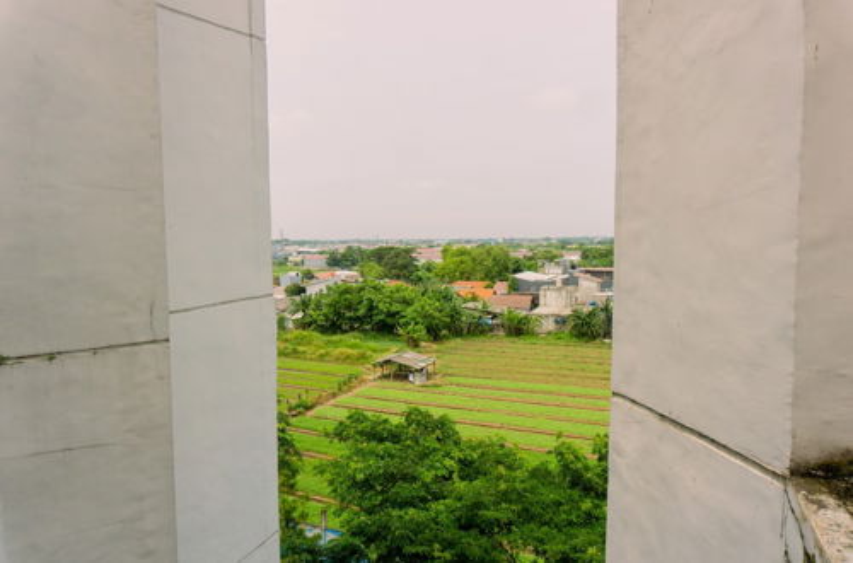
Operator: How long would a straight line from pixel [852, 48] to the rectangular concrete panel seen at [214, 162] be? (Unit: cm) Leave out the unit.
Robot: 241
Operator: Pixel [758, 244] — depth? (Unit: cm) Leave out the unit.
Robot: 214
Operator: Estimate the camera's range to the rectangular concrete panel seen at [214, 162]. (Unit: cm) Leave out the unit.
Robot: 254
